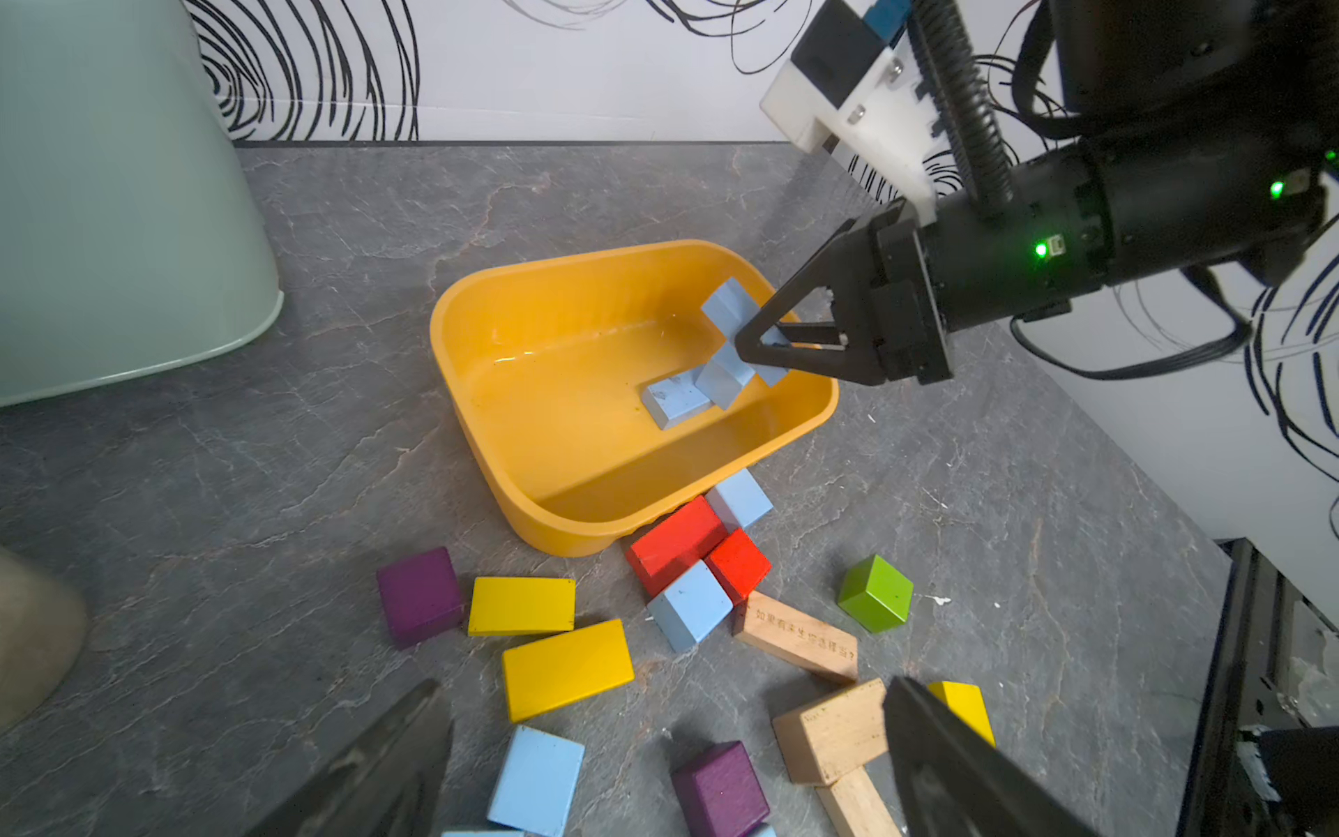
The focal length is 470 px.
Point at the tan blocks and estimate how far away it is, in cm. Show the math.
Position in the image: (796, 639)
Edges: (789, 662), (810, 616)
Span in pixels = sqrt((810 - 789)^2 + (662 - 616)^2) = 51 px
Actual span ≈ 2.8 cm
Depth = focal length * actual span / span in pixels = 470 * 2.8 / 51 = 25.8 cm
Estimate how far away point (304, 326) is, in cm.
28.3
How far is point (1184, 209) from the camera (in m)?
0.157
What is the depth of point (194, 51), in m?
0.188
